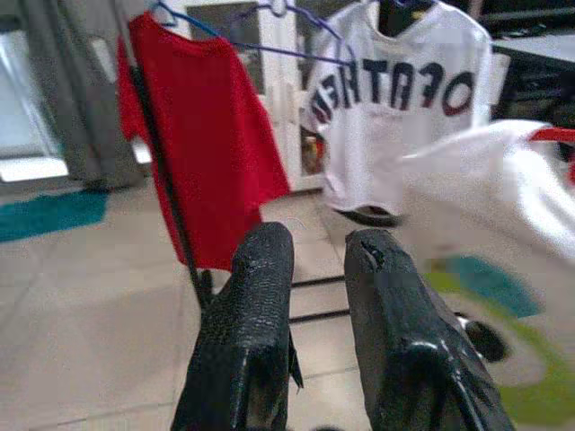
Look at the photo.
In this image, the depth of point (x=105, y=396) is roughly 90cm.
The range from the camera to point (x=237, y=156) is 65cm.
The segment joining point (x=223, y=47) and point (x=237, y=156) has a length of 18cm.
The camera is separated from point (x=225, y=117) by 63cm.
